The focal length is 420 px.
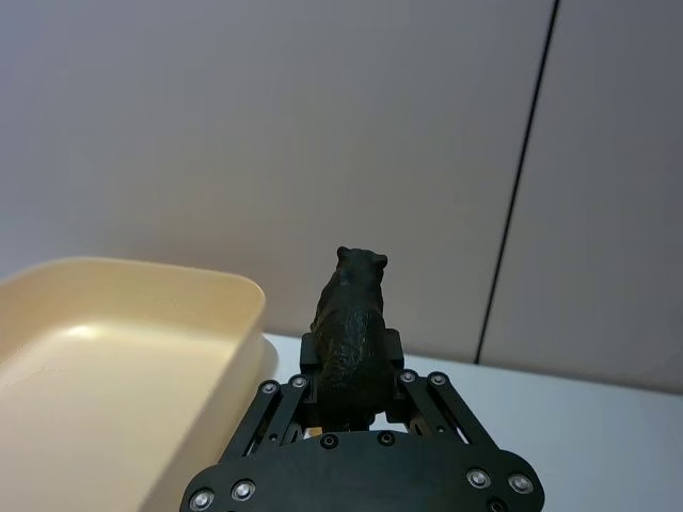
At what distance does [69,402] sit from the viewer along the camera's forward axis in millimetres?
359

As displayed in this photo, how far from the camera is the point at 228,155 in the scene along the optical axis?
1.250 ft

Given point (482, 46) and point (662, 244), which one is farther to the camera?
point (662, 244)

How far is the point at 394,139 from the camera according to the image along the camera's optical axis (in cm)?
34.8

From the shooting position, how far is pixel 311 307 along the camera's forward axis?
444mm

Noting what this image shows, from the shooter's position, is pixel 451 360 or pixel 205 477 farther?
pixel 451 360

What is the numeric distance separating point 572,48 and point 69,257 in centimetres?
52.4

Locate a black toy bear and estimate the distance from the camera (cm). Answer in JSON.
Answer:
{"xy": [351, 314], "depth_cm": 15.5}

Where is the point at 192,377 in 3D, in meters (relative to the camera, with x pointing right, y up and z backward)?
(-0.138, -0.113, -0.392)

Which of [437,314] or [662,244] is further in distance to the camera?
[437,314]

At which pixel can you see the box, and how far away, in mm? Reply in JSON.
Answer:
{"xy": [161, 309], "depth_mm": 434}

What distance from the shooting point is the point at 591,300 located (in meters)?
0.38

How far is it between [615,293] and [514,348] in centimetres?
10.4

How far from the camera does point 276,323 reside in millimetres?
460

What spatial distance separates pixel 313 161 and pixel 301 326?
7.19 inches

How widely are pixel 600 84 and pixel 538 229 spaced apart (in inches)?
4.60

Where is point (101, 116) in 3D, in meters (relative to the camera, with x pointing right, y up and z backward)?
(-0.220, 0.129, -0.385)

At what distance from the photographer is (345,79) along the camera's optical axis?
0.33 m

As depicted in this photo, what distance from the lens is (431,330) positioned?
0.43m
